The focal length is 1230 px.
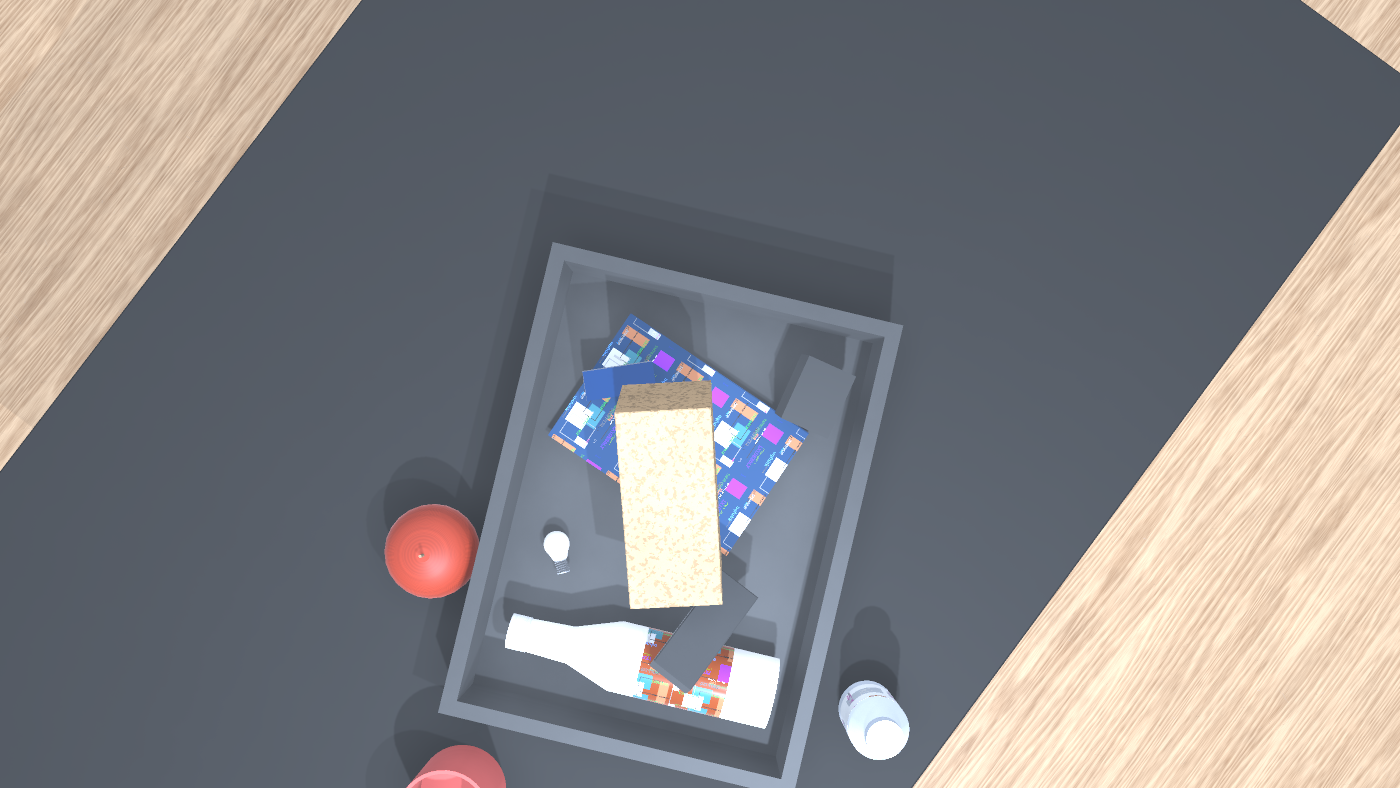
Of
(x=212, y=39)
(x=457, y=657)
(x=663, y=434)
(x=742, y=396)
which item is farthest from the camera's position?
(x=212, y=39)

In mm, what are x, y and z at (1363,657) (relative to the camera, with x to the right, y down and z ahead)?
(965, 383, 1788)

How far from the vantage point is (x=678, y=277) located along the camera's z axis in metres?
1.023

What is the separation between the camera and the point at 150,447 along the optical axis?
109.4 cm

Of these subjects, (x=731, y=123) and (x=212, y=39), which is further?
(x=212, y=39)

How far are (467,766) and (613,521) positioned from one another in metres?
0.239

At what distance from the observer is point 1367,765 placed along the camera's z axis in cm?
178.3

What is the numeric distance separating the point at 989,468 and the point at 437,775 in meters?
0.557

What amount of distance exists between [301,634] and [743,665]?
1.291 feet

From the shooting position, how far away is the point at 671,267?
1.099 meters

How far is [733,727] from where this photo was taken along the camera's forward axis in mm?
1082

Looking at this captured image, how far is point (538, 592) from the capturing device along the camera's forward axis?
3.564 ft

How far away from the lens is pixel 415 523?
1.026 metres

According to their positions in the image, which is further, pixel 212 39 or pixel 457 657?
pixel 212 39

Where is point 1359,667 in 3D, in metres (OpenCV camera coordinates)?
(0.959, 0.398, 1.787)

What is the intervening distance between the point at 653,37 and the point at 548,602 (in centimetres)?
51.4

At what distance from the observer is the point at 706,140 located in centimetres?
110.3
